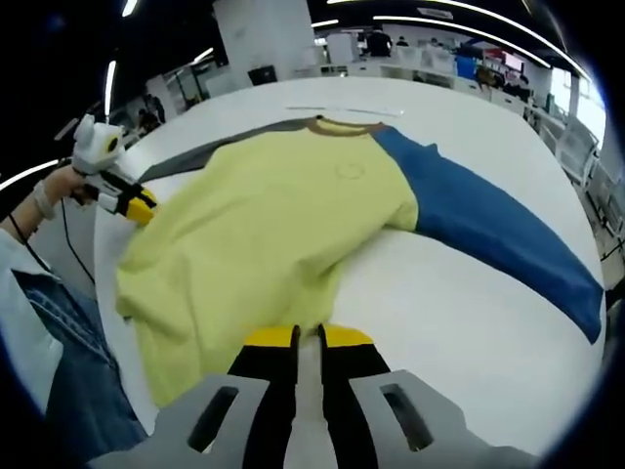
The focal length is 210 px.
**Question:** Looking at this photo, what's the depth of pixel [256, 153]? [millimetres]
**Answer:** 288

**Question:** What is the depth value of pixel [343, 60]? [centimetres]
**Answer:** 170.2

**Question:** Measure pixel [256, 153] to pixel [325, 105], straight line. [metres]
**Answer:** 0.273

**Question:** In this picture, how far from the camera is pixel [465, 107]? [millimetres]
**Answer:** 376

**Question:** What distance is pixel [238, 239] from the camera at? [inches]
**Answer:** 7.1

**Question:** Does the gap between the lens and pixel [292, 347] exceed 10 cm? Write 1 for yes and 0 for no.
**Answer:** 0

